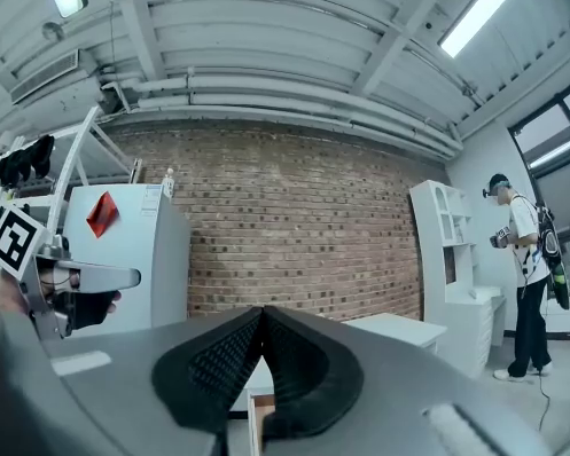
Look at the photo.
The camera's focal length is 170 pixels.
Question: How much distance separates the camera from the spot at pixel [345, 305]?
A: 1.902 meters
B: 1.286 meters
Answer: B

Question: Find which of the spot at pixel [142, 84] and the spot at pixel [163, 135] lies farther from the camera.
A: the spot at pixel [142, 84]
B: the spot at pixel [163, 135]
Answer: B

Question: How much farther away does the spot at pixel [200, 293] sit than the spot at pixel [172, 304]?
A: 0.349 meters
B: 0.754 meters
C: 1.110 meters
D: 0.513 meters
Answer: A

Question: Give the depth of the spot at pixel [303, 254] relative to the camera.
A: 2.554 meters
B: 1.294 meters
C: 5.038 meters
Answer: B

